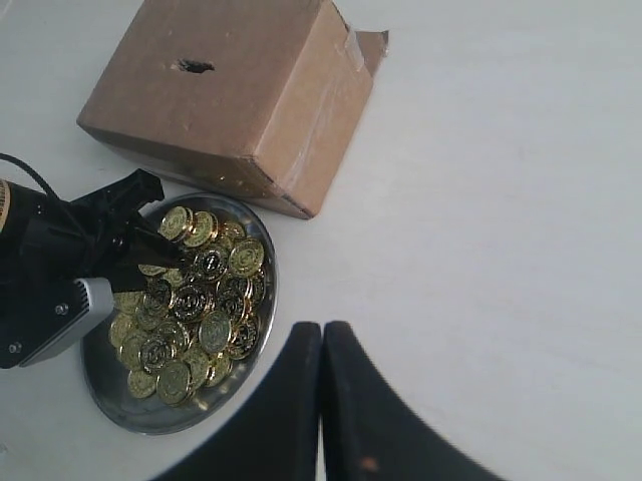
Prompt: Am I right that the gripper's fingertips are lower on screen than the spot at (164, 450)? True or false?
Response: False

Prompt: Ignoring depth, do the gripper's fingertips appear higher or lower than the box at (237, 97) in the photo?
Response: Lower

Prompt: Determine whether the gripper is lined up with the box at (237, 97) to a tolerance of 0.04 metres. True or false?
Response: False

